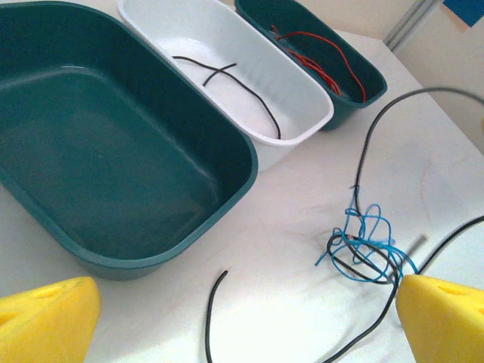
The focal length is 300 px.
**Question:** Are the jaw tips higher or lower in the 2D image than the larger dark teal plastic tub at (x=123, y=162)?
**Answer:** Lower.

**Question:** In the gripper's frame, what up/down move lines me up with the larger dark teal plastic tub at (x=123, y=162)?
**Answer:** 1.1in down.

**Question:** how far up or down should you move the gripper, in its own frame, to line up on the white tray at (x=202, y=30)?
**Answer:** 3.2in up.

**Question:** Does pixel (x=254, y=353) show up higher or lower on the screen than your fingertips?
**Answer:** Lower.

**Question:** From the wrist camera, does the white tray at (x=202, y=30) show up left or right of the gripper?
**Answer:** Left.

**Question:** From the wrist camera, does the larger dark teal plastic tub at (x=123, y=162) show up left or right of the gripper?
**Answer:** Left.

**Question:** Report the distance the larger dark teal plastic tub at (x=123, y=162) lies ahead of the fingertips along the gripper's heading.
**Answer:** Approximately 7.1in.

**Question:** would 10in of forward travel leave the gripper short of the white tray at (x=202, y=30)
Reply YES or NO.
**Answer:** YES.

